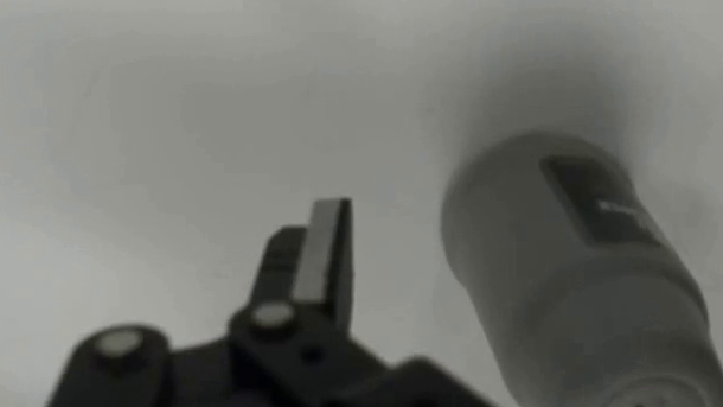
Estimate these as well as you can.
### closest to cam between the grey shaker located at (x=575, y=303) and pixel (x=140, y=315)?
The grey shaker located at (x=575, y=303).

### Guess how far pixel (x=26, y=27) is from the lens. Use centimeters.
16.7 centimeters.

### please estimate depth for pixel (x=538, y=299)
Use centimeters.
14.0 centimeters.

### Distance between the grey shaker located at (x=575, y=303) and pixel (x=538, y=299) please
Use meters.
0.007 meters.

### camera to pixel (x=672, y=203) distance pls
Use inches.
7.4 inches.

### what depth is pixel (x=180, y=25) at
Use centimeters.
16.7 centimeters.

